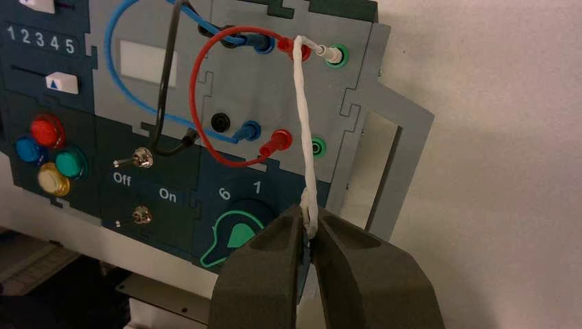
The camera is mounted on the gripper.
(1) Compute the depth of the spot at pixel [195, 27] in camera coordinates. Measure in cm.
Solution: about 19.1 cm
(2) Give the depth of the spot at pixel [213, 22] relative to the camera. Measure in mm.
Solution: about 186 mm
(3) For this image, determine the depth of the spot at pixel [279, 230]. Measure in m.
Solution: about 0.103 m
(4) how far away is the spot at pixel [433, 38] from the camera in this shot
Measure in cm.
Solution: about 22.8 cm
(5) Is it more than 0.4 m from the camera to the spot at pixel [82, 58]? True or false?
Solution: false
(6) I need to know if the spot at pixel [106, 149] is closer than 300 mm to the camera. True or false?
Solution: true
